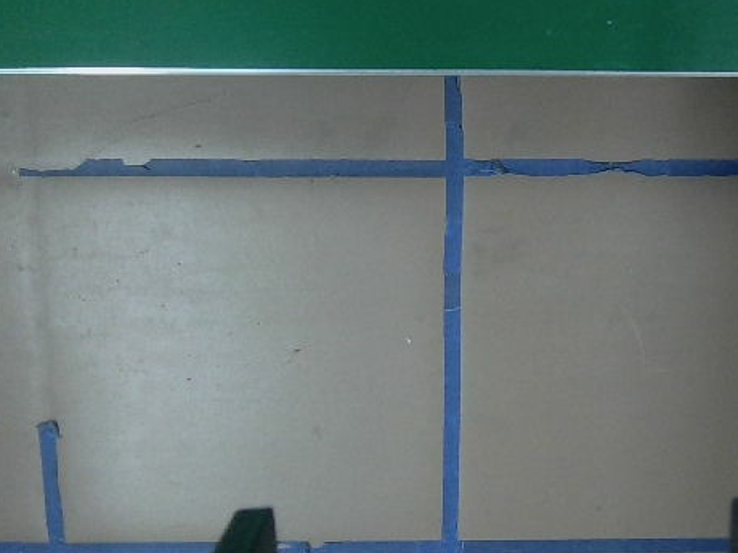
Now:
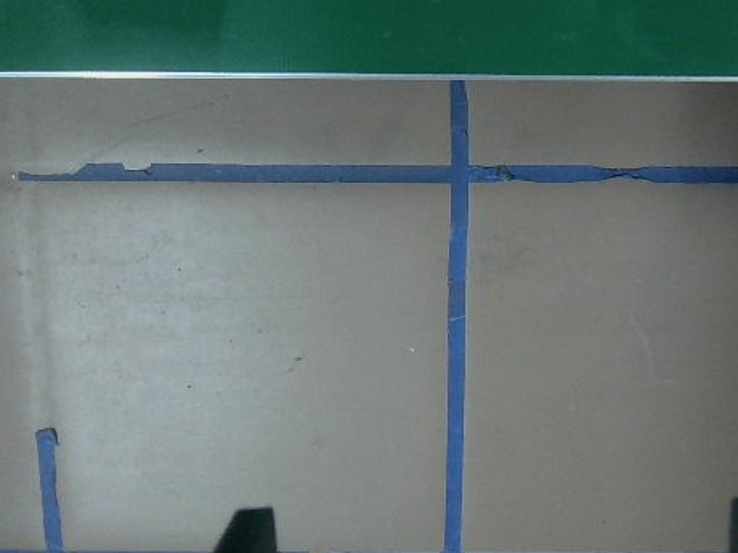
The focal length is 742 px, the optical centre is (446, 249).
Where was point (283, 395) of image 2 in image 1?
[281, 386]
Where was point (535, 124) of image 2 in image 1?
[528, 118]
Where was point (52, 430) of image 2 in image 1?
[53, 423]
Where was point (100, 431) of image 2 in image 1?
[101, 424]
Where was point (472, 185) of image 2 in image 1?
[467, 178]
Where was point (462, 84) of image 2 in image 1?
[457, 79]
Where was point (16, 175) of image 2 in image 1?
[17, 171]
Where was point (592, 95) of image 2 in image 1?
[584, 90]
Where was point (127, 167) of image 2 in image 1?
[126, 162]
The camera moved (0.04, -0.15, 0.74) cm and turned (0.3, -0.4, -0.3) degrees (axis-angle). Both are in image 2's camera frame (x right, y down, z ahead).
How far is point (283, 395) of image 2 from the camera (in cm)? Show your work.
In image 1: (281, 386)
Lens distortion: small
With the camera's turn undone = (281, 386) rotated by (-0.3, 0.4, 0.3) degrees = (286, 389)
Disparity in y = 389 − 395 = -6 px, too small to triangulate
Estimated depth ≈ 44.8 cm
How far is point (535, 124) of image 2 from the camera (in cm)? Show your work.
In image 1: (528, 118)
Lens distortion: small
With the camera's turn undone = (528, 118) rotated by (-0.3, 0.4, 0.3) degrees = (534, 122)
Disparity in y = 122 − 124 = -2 px, too small to triangulate
Estimated depth ≈ 42.4 cm
